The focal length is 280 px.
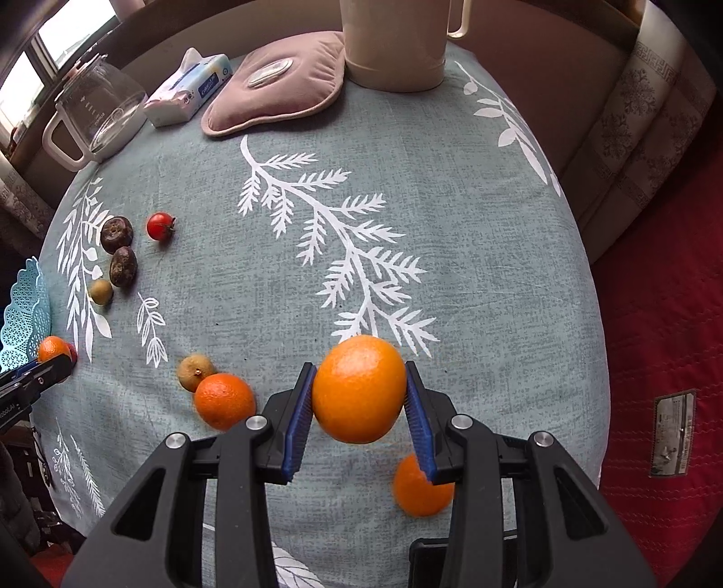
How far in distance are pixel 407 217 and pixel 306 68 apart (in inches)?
8.01

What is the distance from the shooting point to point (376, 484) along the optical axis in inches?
5.83

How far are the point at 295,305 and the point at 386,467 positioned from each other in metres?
0.12

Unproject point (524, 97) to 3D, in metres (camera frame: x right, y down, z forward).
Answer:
(0.412, -0.500, 0.467)

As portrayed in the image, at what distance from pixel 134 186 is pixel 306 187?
0.24m

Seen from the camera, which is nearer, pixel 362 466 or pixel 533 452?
pixel 533 452

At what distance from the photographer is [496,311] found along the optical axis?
6.76 inches

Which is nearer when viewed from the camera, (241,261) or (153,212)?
(241,261)

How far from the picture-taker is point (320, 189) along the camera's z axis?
0.21 meters

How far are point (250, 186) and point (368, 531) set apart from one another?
282 millimetres

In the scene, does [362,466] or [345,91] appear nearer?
[362,466]

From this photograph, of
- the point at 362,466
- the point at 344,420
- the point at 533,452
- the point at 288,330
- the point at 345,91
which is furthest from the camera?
the point at 345,91

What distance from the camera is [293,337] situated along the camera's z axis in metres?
0.18

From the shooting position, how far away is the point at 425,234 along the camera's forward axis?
0.623 feet

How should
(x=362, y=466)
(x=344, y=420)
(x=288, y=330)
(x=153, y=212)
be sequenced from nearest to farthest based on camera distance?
1. (x=344, y=420)
2. (x=362, y=466)
3. (x=288, y=330)
4. (x=153, y=212)

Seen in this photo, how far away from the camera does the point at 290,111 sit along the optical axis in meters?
0.22

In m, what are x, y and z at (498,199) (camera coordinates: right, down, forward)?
(0.112, -0.080, 0.195)

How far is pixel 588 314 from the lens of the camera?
159mm

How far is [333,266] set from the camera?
191 millimetres

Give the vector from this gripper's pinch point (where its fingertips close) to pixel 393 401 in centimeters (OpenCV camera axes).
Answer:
(1.1, 0.1, -3.5)

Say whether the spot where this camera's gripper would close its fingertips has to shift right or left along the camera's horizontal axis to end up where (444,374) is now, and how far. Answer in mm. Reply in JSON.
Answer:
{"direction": "right", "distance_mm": 52}

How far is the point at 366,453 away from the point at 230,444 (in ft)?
0.38

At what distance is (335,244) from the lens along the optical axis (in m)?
0.20

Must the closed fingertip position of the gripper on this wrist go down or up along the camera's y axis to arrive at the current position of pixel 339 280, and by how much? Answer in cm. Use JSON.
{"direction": "up", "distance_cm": 4.8}

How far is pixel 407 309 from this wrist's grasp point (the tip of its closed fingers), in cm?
6.6

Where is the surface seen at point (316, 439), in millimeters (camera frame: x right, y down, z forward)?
(-27, 90, 159)

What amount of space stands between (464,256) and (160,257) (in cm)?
26.3
